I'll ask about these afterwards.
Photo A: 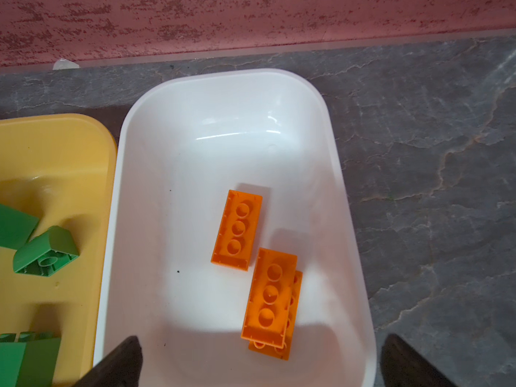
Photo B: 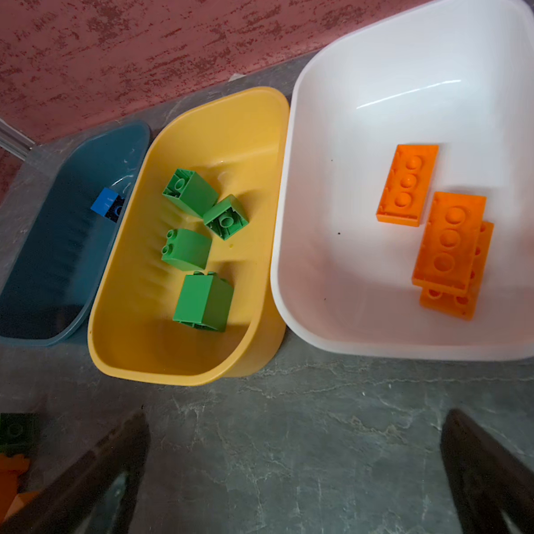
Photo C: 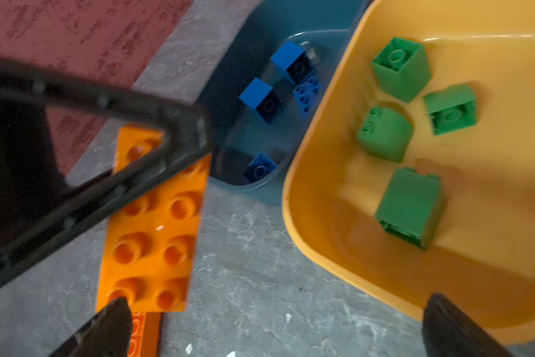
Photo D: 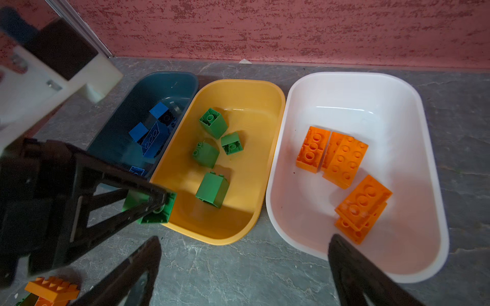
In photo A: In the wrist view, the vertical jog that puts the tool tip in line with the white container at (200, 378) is 0.11 m down.
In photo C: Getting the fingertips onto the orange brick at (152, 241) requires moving 0.04 m to the left, 0.01 m up and 0.02 m forward.
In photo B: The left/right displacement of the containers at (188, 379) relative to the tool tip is 0.06 m to the left.
